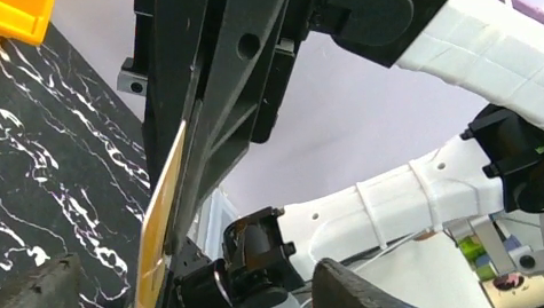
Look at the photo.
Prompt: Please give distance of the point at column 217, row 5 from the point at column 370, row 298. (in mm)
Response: 124 mm

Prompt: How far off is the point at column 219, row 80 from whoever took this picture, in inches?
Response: 7.3 in

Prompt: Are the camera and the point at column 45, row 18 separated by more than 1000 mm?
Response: no

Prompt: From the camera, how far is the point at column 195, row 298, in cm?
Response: 51.2 cm

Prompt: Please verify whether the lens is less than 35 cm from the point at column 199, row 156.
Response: yes

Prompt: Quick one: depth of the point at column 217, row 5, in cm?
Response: 18.6 cm

